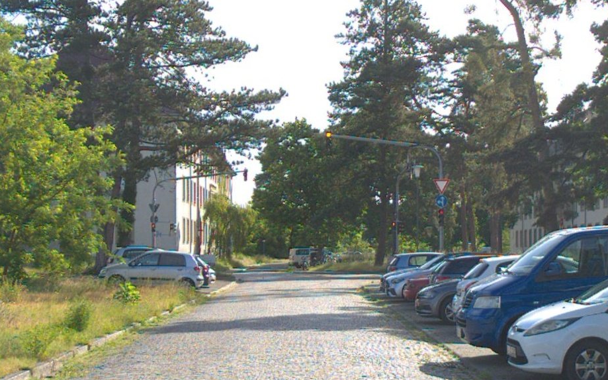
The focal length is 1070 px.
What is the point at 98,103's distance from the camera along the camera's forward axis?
5552 centimetres

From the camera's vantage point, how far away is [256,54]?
6106 cm

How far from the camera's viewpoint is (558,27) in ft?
135

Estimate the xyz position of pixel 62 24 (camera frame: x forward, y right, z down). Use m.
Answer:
(59.96, -13.35, -8.69)

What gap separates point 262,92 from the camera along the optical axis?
60928 mm

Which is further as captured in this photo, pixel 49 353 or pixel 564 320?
pixel 49 353

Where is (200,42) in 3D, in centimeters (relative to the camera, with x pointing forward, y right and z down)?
(5982, -571, -773)

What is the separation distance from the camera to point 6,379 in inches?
513

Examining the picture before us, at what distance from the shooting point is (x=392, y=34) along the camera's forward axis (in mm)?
80151

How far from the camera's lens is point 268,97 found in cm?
5931

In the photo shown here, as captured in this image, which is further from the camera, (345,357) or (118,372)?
(345,357)

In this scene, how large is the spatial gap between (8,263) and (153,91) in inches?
903

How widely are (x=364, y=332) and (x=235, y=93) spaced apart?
39.4m

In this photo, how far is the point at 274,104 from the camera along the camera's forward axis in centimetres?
6055

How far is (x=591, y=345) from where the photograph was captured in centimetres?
1283

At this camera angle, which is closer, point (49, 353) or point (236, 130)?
point (49, 353)

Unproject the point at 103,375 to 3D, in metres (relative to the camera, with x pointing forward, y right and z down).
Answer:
(14.03, -2.64, 2.33)

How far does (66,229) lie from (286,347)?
67.1 ft

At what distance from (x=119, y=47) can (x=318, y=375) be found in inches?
1708

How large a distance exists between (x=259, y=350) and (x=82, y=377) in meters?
3.50

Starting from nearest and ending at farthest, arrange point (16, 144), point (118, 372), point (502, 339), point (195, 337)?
1. point (118, 372)
2. point (502, 339)
3. point (195, 337)
4. point (16, 144)

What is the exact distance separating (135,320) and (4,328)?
6.62m

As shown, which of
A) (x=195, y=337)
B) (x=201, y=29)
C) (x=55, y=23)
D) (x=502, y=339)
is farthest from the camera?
(x=201, y=29)
